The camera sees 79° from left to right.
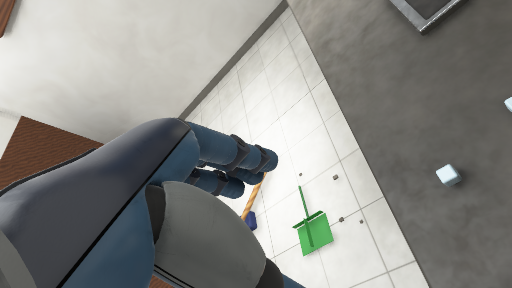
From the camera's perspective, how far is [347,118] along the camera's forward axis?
792mm

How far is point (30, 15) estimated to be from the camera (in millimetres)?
2574

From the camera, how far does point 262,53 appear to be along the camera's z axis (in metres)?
2.91

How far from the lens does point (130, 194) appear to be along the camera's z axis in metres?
0.07

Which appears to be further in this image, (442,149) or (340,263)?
(340,263)

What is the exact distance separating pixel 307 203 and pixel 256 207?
0.46 metres

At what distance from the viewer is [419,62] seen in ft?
2.28

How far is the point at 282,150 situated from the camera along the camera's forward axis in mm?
2210

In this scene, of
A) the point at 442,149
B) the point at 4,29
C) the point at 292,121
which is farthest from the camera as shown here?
the point at 4,29

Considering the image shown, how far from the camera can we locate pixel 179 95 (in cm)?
344.3

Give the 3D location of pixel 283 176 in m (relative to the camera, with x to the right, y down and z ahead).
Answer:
(0.188, 0.222, 2.108)

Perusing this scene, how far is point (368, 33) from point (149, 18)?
2425 millimetres

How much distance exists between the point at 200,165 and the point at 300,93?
2.18 metres

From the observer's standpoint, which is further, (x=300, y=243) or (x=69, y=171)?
(x=300, y=243)

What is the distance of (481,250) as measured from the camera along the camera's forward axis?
494 millimetres

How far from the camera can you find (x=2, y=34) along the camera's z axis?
2587 millimetres

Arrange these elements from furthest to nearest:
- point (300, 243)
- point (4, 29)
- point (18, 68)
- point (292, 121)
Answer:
point (18, 68) → point (4, 29) → point (292, 121) → point (300, 243)

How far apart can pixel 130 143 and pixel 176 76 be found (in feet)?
10.95

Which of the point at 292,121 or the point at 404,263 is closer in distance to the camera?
the point at 404,263

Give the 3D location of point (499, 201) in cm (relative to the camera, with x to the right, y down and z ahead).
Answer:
(39.4, 9.3, 49.9)

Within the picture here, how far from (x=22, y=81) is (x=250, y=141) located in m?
2.35

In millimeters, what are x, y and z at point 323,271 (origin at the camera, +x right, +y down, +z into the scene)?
(356, 673, 1630)

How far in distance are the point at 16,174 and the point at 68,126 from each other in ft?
4.69
